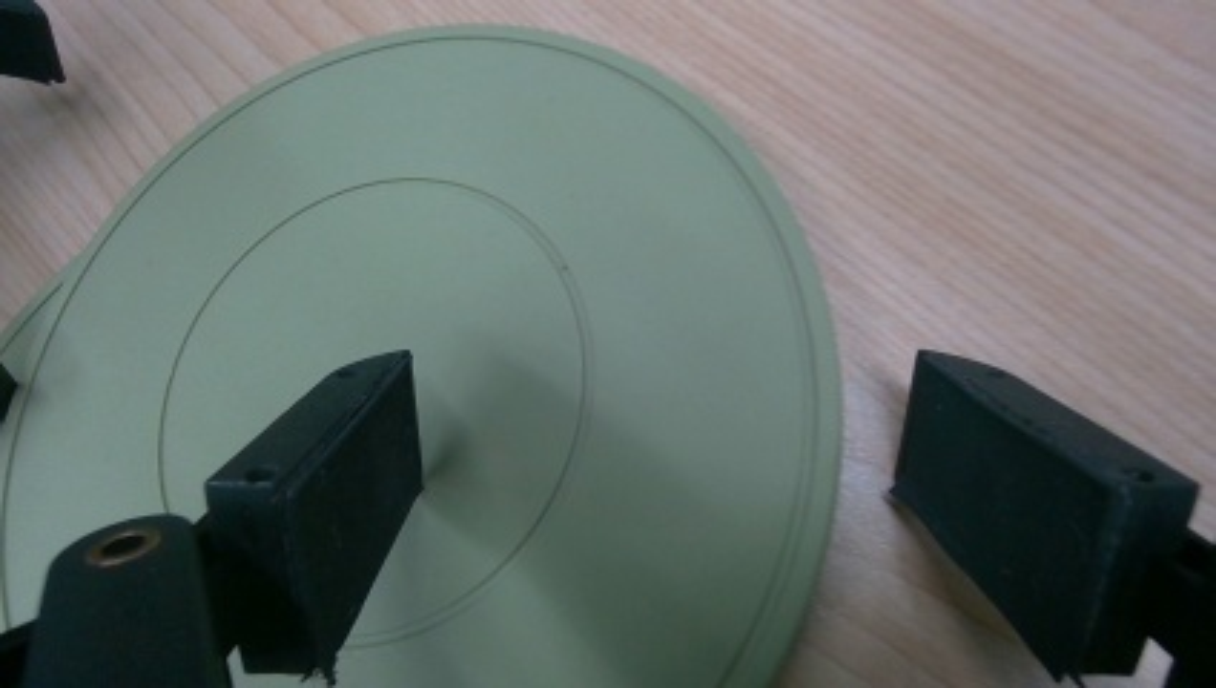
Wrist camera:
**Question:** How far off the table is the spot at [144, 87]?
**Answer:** It's 0.0 centimetres up.

